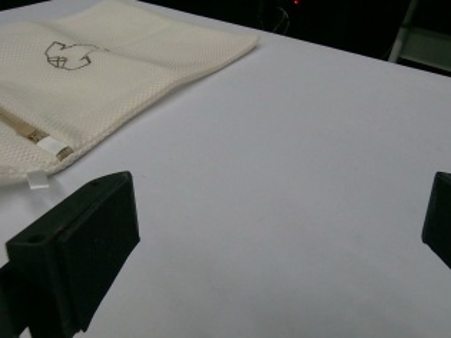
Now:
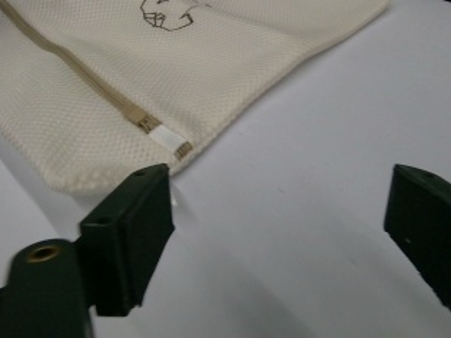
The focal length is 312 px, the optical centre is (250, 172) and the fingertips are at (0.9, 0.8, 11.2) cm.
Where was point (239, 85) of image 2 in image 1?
[119, 105]
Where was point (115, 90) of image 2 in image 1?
[11, 114]
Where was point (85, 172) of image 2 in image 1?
out of view
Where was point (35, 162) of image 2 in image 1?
out of view
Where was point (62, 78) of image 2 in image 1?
out of view
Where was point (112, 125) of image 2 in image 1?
[5, 138]
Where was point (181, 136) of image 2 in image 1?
[63, 143]
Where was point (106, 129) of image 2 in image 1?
out of view
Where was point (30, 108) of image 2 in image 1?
out of view
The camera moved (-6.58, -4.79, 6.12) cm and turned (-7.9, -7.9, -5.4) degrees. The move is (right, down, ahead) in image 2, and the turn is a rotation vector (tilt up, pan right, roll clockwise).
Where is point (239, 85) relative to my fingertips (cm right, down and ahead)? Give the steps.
Match in image 1: (119, 105)
Lens distortion: small
With the camera's turn undone = (119, 105) rotated by (7.9, 7.9, 5.4) degrees = (172, 52)
Parallax in x = 172 - 239 = -67 px
Pixels from centre = 172 - 250 = -78 px
Depth = (focal length * move right - pixels from centre * move ahead) / parallax = (312 * (-6.58) - (-78) * 6.12) / (-67) = (-2052.96 - (-477.36)) / (-67) = -1575.6 / (-67) = 23.5 cm
Right of the camera = (x - centre x) * depth / focal length = (239 - 250) * 23.5 / 312 = -0.8 cm
Down from the camera = (y - centre y) * depth / focal length = (85 - 172) * 23.5 / 312 = -6.6 cm
Offset = (right, down, depth) - fingertips = (-0.8, -6.6, 23.5) - (0.9, 0.8, 11.2) = (-1.7, -7.4, 12.3) cm
Is that point where the fingertips would close? no
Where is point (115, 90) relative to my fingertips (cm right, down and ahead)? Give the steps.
Match in image 1: (11, 114)
Lens distortion: small
With the camera's turn undone = (11, 114) rotated by (7.9, 7.9, 5.4) degrees = (73, 56)
Parallax in x = 73 - 115 = -42 px
Pixels from centre = 73 - 250 = -177 px
Depth = (focal length * move right - pixels from centre * move ahead) / parallax = (312 * (-6.58) - (-177) * 6.12) / (-42) = (-2052.96 - (-1083.24)) / (-42) = -969.72 / (-42) = 23.1 cm
Right of the camera = (x - centre x) * depth / focal length = (115 - 250) * 23.1 / 312 = -10.0 cm
Down from the camera = (y - centre y) * depth / focal length = (90 - 172) * 23.1 / 312 = -6.1 cm
Offset = (right, down, depth) - fingertips = (-10.0, -6.1, 23.1) - (0.9, 0.8, 11.2) = (-10.9, -6.9, 11.9) cm
Is that point where the fingertips would close? no
